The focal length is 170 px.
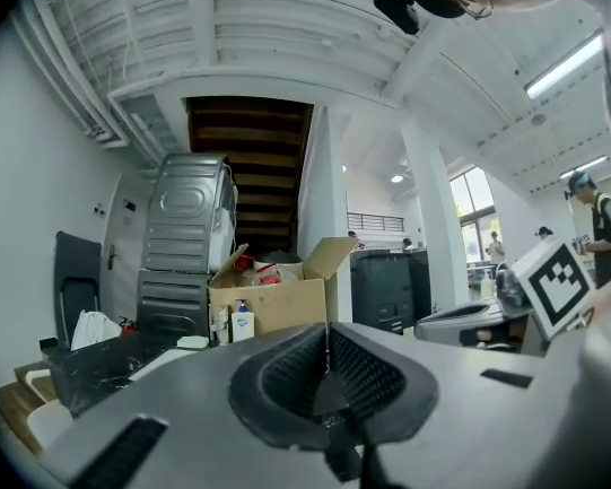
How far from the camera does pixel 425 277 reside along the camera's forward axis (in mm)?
1313

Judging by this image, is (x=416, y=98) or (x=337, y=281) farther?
(x=416, y=98)

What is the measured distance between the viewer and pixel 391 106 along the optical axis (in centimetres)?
118.8

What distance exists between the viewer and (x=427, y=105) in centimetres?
125.6

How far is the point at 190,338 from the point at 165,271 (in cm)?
51.0

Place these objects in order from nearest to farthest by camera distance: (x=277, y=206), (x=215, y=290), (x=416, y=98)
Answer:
1. (x=215, y=290)
2. (x=416, y=98)
3. (x=277, y=206)

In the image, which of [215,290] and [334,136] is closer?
[215,290]

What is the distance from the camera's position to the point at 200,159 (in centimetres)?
104.7

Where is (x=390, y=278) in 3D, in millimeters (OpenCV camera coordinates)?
(648, 269, 1205)

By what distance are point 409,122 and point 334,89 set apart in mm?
833

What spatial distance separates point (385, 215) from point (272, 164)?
11.760ft

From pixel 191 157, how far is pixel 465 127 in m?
3.09

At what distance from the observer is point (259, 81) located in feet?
3.46

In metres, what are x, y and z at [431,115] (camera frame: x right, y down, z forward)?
(1.356, -1.411, 1.269)

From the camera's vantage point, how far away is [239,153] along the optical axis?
1.77 m

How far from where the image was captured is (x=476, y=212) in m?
3.59

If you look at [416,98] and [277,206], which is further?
[277,206]

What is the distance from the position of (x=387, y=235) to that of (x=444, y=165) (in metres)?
3.29

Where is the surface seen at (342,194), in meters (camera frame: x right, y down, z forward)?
(0.260, -0.352, 1.146)

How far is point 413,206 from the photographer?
4517 mm

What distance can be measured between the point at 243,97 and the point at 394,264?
2.19 metres

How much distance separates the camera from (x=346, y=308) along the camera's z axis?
101.5cm

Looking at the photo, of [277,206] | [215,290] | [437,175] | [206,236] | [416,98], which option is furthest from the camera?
[277,206]
